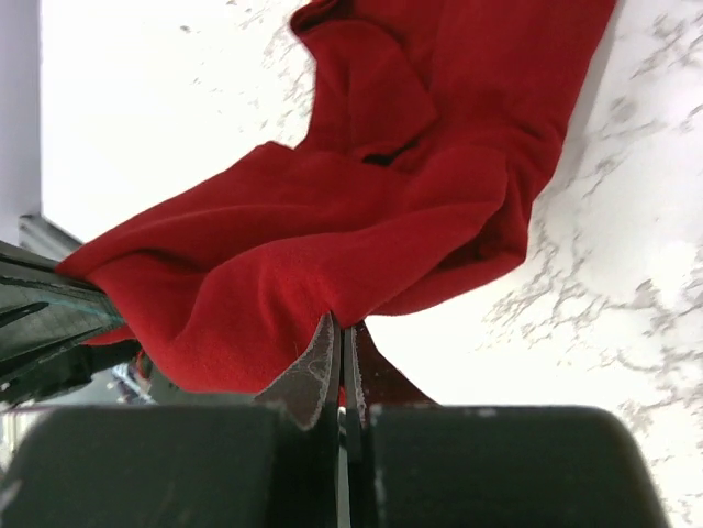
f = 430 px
Input: What's the straight distance from point (600, 118) over to point (586, 328)? In m, please. Leave out the unit.
Output: 0.124
Input: I'd like the distance from the camera to point (586, 328). In m, please. Leave out the unit.
Output: 0.263
Input: Estimate the camera's range to point (645, 231). In m, please. Leave out the unit.
Output: 0.239
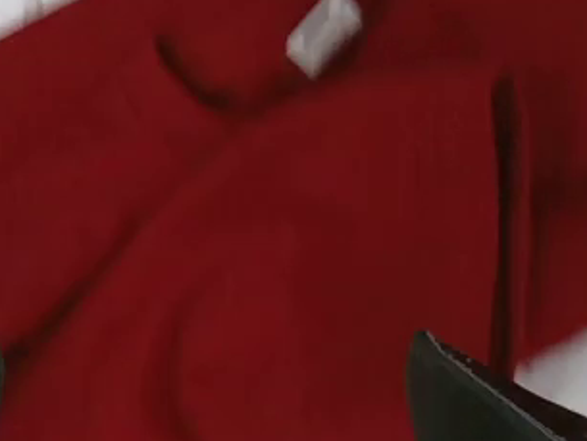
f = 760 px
Input: What's the straight distance from point (401, 274) over to point (70, 81)? In m, please. Leave out the unit.
Output: 0.164
Input: I'd like the distance from the camera to point (491, 137). In m, please. Leave out the unit.
Output: 0.258
Input: Estimate the camera's range to point (118, 255). In m, please. Leave out the unit.
Output: 0.294
